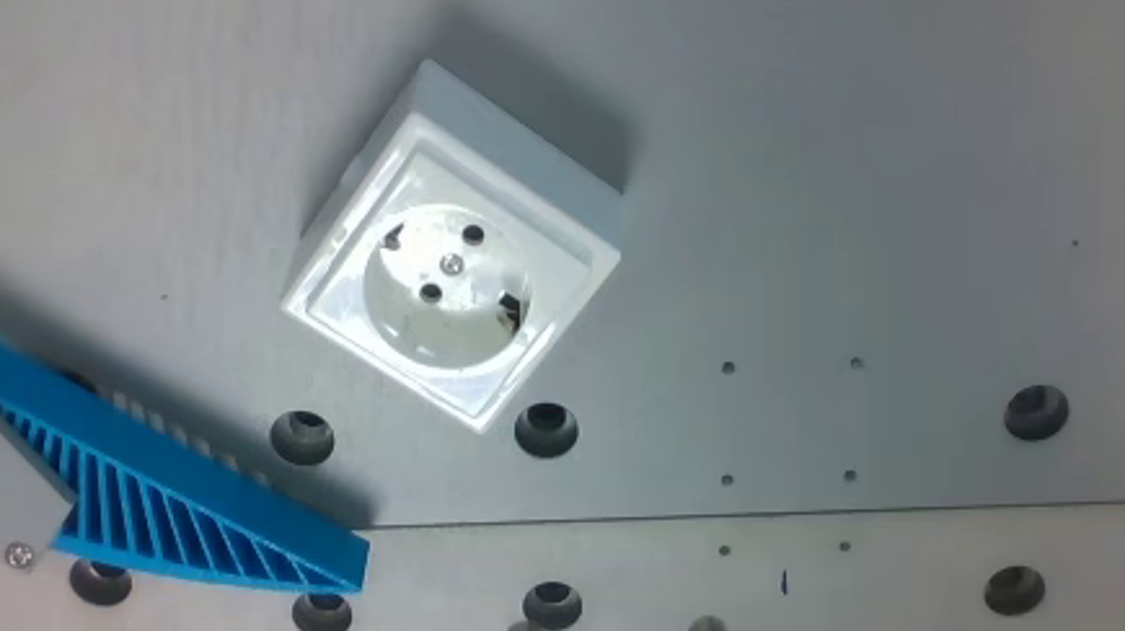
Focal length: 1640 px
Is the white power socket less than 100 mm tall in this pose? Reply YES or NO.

YES

